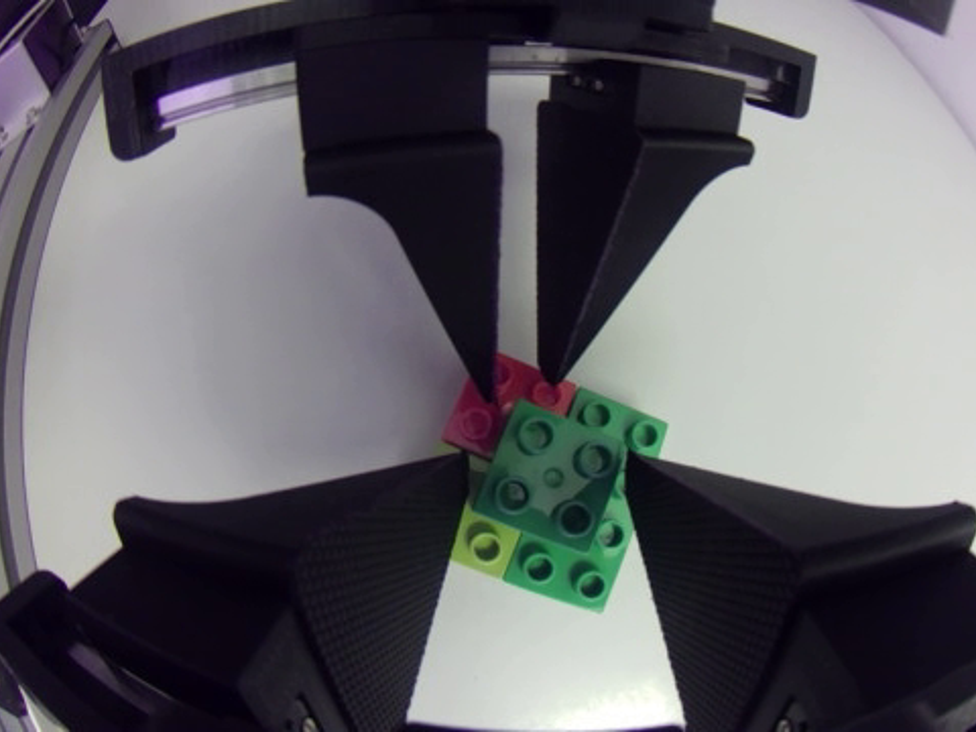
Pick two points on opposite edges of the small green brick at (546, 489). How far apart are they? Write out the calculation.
True span ≈ 3.7 cm
Edge pixels: (529, 533), (573, 424)
Span in the image = √((573 - 529)² + (533 - 424)²) = 118 px
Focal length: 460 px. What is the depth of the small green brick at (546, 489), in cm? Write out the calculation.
Distance = focal length · true span / span in the image = 460 · 3.7 / 118 = 14.4 cm
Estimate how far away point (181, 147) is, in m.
0.163
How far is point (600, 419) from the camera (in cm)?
16.1
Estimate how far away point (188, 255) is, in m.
0.148
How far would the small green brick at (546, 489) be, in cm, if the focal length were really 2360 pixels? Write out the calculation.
Distance = focal length · true span / span in the image = 2360 · 3.7 / 118 = 74.0 cm
